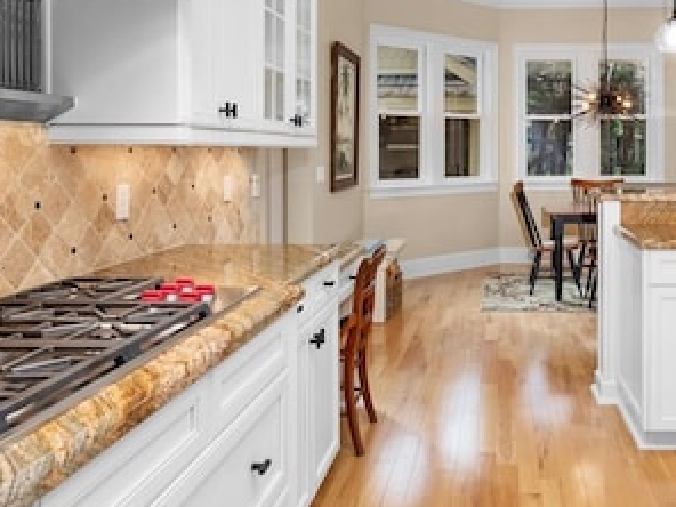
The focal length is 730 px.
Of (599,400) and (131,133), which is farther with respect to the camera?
(599,400)

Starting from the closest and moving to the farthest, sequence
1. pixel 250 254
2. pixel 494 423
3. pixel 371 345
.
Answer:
pixel 250 254, pixel 494 423, pixel 371 345

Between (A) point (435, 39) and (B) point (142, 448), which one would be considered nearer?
(B) point (142, 448)

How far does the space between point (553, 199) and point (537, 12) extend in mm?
2030

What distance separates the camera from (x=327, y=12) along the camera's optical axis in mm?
5043

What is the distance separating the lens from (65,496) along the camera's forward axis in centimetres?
107

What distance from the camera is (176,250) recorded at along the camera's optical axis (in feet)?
9.40

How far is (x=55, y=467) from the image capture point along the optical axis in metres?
1.01

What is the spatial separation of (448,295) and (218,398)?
4.84 meters

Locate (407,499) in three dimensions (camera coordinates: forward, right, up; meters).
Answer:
(2.80, 0.27, -0.90)

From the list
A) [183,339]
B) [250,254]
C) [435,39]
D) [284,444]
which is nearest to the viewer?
[183,339]

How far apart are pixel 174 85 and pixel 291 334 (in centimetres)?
77

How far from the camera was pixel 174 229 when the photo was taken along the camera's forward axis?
2911 mm

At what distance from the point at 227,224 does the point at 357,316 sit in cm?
73

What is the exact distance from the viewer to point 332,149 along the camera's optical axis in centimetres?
529

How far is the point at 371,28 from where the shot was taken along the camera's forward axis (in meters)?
6.62

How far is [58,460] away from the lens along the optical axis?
3.34ft

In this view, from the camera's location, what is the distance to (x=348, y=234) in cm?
601

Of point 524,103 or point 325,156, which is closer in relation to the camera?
point 325,156

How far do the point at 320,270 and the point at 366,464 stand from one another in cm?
95

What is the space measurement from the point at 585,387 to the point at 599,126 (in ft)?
14.6

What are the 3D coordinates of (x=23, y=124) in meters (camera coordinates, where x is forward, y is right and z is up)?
(2.06, -0.79, 0.34)

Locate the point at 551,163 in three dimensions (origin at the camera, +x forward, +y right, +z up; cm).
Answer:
(766, 231, 97)
